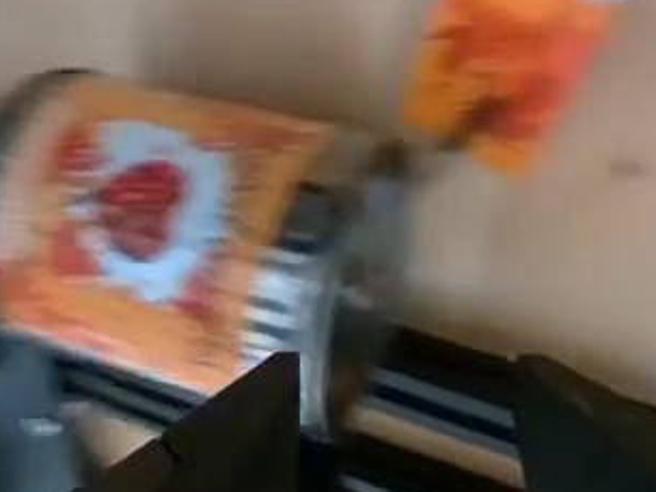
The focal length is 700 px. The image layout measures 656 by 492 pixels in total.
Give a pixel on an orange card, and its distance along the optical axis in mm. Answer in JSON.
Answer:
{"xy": [510, 42], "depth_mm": 162}

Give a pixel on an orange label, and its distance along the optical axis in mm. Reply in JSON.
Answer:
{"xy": [152, 236], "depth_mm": 146}

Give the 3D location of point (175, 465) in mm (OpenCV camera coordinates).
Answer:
(-15, 21, 67)

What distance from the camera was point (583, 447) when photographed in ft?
0.261

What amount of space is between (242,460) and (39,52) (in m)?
0.188

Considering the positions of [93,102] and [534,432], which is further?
[93,102]

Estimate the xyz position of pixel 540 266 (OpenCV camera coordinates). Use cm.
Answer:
(5.9, 0.6, 19.2)

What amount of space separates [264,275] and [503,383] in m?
0.101

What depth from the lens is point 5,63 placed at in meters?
0.226

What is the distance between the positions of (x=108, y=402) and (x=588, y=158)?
194 mm

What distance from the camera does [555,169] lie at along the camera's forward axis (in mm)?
176

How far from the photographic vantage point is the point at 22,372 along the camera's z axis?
0.883 feet

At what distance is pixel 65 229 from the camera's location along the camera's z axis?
0.153m

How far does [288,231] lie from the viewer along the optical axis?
0.138 metres

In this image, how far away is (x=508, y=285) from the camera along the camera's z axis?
0.654ft

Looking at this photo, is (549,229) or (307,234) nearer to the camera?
(307,234)

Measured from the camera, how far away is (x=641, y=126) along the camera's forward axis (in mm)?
163

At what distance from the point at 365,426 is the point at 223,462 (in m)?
0.177
